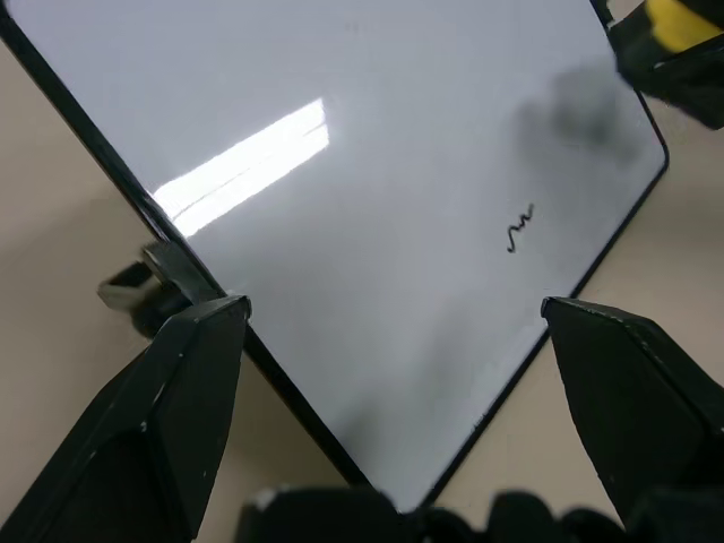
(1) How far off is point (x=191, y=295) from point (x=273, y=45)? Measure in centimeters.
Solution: 8.5cm
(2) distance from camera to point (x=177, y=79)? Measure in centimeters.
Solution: 12.5cm
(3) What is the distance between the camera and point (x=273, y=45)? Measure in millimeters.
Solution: 141mm
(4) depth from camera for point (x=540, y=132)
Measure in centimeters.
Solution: 20.3cm
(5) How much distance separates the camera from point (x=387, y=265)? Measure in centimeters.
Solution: 15.3cm
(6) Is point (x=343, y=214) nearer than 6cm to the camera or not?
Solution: nope
